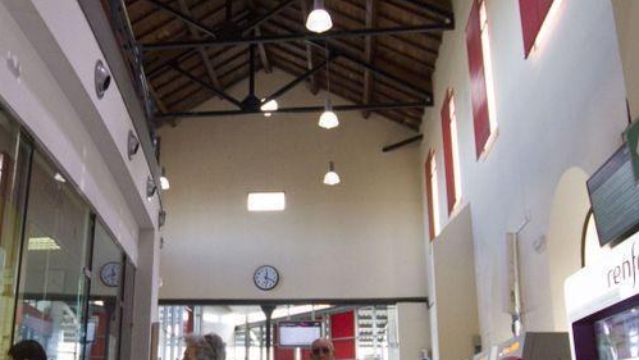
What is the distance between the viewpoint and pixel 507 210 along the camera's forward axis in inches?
344

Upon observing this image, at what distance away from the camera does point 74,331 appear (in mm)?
5940

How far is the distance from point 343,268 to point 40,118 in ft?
36.5

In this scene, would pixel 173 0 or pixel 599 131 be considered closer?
pixel 599 131

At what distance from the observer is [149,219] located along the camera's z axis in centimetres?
870

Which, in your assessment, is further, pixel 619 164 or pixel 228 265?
pixel 228 265

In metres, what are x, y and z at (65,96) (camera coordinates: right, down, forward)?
(-1.93, -0.63, 5.46)

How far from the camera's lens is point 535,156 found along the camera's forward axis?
7499 mm

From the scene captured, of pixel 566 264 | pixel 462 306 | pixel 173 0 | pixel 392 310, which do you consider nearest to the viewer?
pixel 566 264

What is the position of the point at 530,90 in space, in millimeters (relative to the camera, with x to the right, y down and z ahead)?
(2049, -886, 7644)

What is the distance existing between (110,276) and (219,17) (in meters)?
8.74

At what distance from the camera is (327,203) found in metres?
16.0

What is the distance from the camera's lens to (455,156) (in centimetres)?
1222

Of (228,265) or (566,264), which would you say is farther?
(228,265)

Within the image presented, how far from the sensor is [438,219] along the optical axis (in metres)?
14.0

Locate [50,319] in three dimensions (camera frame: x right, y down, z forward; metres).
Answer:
(-1.96, 1.02, 5.20)

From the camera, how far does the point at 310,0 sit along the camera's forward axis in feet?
44.8

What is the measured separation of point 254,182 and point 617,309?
12868 millimetres

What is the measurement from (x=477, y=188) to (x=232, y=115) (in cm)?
747

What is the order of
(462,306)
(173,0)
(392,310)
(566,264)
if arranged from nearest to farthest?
1. (566,264)
2. (462,306)
3. (173,0)
4. (392,310)

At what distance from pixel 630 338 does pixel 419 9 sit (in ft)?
30.0

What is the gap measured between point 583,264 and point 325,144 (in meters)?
9.37

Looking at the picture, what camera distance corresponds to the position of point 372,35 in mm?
12929
